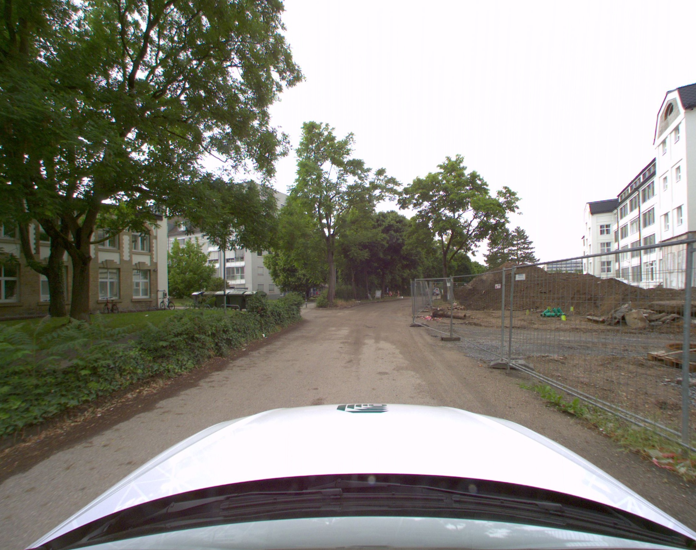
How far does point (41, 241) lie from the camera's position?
19.9 meters

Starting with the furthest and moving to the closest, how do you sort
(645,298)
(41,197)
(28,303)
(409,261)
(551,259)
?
(409,261) → (28,303) → (645,298) → (41,197) → (551,259)

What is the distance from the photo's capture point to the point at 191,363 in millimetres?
5838

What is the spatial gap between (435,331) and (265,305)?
6210 millimetres

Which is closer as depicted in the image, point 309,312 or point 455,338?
point 455,338

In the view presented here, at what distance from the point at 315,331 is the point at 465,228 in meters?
18.2

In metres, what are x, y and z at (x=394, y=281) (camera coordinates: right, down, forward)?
(8.22, 1.18, 52.73)

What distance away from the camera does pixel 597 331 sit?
33.3 feet

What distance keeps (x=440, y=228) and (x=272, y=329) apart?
15.1m

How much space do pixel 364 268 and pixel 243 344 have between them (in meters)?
27.5

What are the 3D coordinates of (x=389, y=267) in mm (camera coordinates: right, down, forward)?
(4926, -853, 35588)

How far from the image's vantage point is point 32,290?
63.0 feet

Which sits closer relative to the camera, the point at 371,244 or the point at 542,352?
the point at 542,352

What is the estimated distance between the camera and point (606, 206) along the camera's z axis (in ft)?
212

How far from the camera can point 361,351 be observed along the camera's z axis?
759 centimetres

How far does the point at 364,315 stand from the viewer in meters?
17.6

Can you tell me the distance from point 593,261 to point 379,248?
62.6 m

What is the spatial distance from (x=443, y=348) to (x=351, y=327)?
16.7 ft

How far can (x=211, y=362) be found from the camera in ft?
20.8

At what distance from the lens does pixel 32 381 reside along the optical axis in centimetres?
354

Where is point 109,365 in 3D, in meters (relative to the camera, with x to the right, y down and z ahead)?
(-3.30, 1.25, 4.30)

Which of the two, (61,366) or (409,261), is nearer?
(61,366)

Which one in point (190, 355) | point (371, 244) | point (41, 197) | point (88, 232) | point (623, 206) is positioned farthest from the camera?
point (623, 206)
